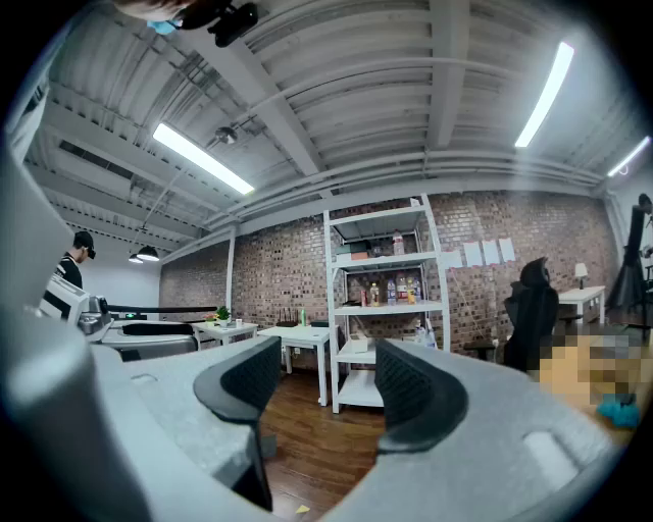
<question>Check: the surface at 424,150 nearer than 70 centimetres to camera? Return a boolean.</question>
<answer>False</answer>
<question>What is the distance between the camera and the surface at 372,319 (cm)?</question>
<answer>The depth is 175.2 centimetres.</answer>
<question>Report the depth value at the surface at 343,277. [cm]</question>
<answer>192.2 centimetres, roughly.</answer>
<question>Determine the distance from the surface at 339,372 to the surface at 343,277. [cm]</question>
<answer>125.8 centimetres</answer>
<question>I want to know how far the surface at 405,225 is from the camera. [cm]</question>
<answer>158.2 centimetres.</answer>
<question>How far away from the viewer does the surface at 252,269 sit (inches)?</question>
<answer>It's about 99.7 inches away.</answer>
